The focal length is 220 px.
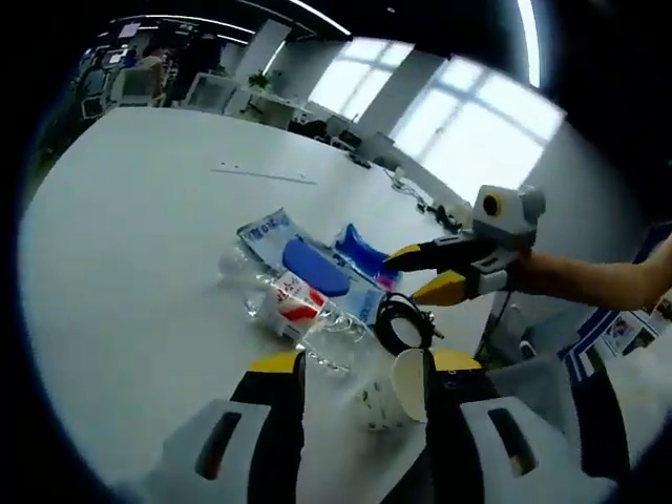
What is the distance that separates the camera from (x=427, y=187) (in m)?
2.415

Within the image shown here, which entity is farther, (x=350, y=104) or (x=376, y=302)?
(x=350, y=104)

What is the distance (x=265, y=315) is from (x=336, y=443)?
0.140m

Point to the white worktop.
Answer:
(126,263)

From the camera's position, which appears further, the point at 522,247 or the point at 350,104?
the point at 350,104

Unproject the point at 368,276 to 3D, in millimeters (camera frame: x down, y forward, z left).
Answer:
(30, 377, -17)

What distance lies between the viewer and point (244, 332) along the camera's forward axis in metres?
0.191

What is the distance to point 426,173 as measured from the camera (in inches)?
94.45

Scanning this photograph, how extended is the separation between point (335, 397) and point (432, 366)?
0.143 m

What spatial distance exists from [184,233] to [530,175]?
2640mm

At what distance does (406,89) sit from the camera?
2.384 metres

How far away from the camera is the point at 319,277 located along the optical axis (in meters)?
0.295

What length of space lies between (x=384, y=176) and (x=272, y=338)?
126.0 centimetres

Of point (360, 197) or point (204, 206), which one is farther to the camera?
point (360, 197)

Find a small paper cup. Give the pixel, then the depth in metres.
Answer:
(398, 394), 0.139 metres

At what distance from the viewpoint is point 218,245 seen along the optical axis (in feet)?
0.813

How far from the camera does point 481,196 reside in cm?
22.1

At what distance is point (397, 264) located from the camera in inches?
9.74

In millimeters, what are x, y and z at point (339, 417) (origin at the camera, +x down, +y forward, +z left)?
(153, 175, 18)
